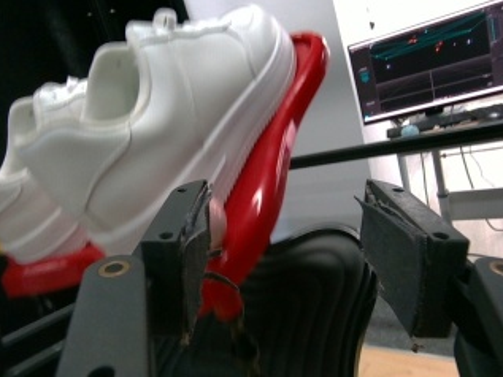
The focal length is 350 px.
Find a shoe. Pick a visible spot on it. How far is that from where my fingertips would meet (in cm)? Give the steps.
Where the fingertips would meet: pixel (283, 206), depth ≈ 11.2 cm
Shoe: pixel (29, 230), depth ≈ 28.6 cm
Forward = object depth − fingertip depth = 28.6 − 11.2 = 17.4 cm
Right of the fingertips ≈ -19.8 cm
Down from the fingertips ≈ 3.0 cm
Distance = √(forward² + right² + down²) = √(17.4² + (-19.8)² + 3.0²) = 26.5 cm
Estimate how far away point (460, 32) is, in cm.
137.7
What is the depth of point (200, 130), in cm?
22.7
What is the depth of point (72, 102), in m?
0.30
